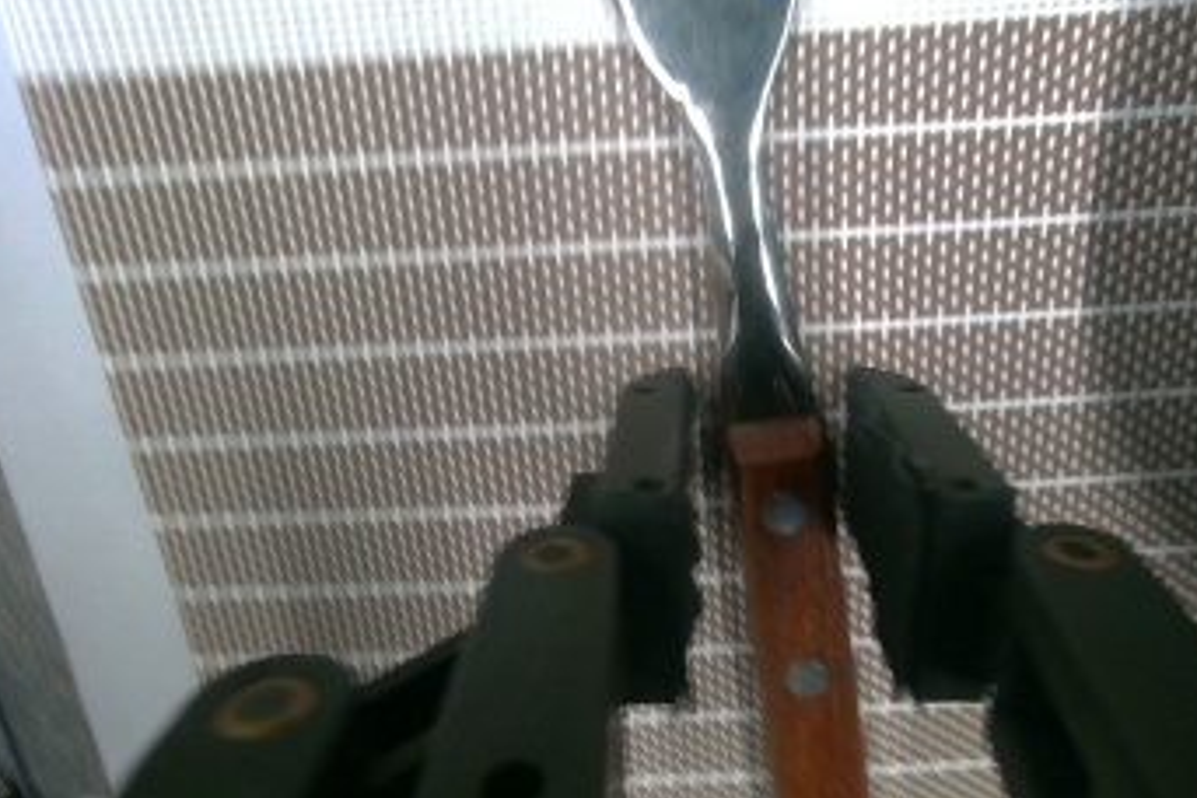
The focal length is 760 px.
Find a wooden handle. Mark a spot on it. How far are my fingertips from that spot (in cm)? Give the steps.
Where the fingertips would meet: pixel (761, 443), depth ≈ 11.2 cm
Wooden handle: pixel (778, 446), depth ≈ 8.8 cm
Forward = object depth - fingertip depth = 8.8 - 11.2 = -2.4 cm
Right of the fingertips ≈ 0.0 cm
Down from the fingertips ≈ -0.1 cm
Distance = √(forward² + right² + down²) = √((-2.4)² + 0.0² + (-0.1)²) = 2.4 cm
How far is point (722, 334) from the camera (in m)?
0.10
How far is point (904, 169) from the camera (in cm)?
9.9
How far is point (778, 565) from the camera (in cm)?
8.9
